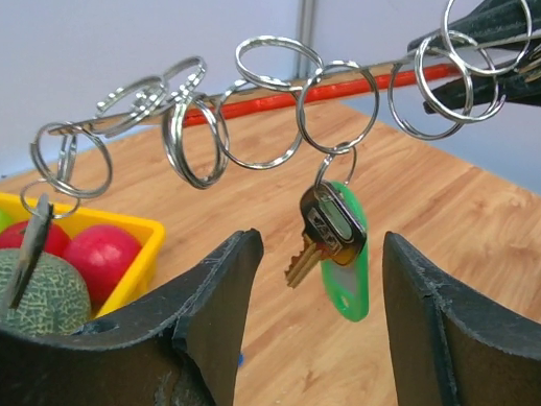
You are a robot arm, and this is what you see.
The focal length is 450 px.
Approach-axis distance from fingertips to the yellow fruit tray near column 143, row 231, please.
190 mm
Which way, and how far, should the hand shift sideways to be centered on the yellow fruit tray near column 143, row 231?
191 mm left
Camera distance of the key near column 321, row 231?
134 mm
